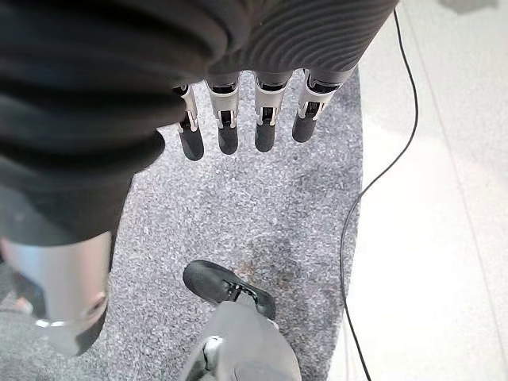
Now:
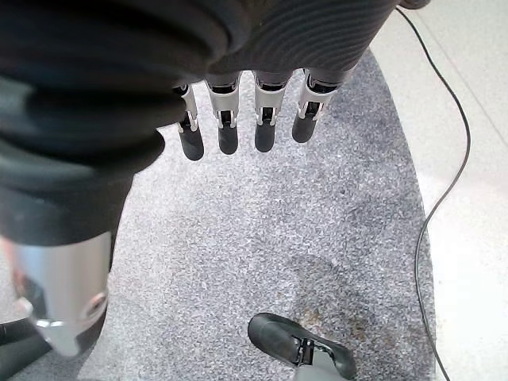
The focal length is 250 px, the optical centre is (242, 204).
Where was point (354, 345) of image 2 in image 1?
[277, 294]
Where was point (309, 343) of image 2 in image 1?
[237, 287]
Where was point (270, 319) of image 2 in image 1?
[206, 266]
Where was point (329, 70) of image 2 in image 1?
on the gripper
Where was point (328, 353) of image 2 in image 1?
[252, 297]
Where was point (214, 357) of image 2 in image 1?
[147, 296]
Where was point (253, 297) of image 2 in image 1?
[194, 245]
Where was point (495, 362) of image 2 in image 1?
[393, 320]
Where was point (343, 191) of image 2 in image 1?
[295, 157]
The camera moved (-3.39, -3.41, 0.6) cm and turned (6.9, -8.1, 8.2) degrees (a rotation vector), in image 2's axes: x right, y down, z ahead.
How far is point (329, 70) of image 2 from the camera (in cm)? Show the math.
Match in image 1: it moves with the camera, so can't triangulate
Estimated depth ≈ 10.8 cm
